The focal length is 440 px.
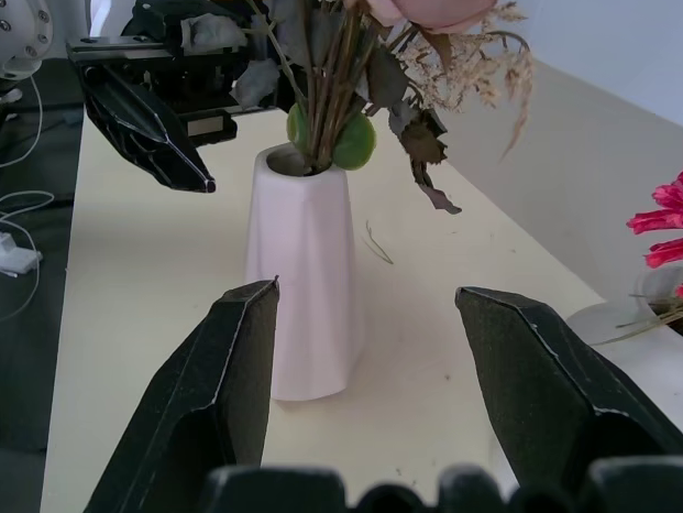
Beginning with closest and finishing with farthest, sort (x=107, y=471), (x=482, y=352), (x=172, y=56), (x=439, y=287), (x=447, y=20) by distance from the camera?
(x=107, y=471), (x=482, y=352), (x=447, y=20), (x=172, y=56), (x=439, y=287)

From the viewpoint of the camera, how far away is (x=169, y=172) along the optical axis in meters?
0.178

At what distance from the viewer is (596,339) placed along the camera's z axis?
17.1cm

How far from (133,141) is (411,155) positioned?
11.5 centimetres

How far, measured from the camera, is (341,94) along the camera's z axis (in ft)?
0.575

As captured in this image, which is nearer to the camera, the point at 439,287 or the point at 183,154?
the point at 183,154

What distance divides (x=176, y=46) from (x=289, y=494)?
0.611 feet

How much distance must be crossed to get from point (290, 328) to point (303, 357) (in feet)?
0.071

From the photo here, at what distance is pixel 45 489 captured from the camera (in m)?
0.218

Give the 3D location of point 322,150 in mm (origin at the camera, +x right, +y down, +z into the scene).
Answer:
(-8, -47, 193)

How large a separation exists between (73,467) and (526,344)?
0.253 m

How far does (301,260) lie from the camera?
20.5 cm

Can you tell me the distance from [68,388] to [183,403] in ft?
0.844

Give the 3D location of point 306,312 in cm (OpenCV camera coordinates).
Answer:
(-1.8, 2.8, 22.3)

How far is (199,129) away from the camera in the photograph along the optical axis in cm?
20.2

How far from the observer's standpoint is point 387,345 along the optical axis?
307 mm

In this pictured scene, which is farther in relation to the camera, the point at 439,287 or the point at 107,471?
the point at 439,287

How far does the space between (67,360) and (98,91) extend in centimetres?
19.4

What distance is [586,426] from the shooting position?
0.061 metres

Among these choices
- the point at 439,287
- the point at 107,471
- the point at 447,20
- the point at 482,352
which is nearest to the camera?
the point at 107,471

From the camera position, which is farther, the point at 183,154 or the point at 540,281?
the point at 540,281

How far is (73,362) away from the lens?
0.910 ft

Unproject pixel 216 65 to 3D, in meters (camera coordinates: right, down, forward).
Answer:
(-0.057, -0.087, 0.195)
